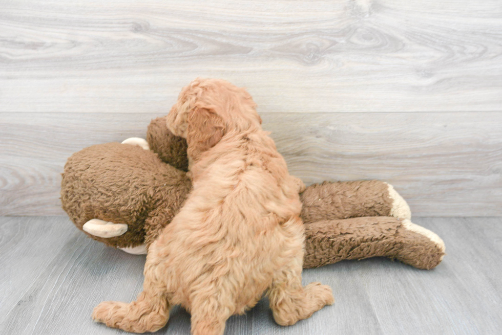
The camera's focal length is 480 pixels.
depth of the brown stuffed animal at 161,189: 78.3 centimetres
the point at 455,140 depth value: 92.8 centimetres
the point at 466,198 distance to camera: 98.1 centimetres
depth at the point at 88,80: 88.5 centimetres
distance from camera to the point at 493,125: 91.9 centimetres
